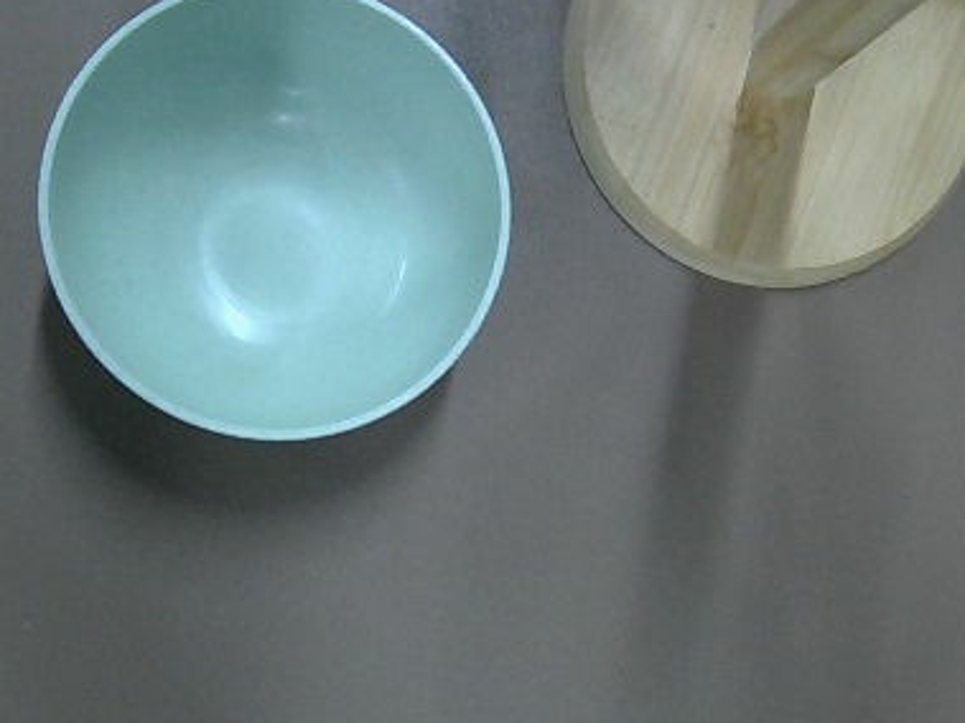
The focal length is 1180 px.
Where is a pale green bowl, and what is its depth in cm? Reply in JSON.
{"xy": [278, 210], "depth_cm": 38.3}
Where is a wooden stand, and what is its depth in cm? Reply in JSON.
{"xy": [775, 31], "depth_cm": 38.0}
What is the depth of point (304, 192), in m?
0.383
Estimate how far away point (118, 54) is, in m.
0.335
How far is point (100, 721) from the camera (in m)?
0.380
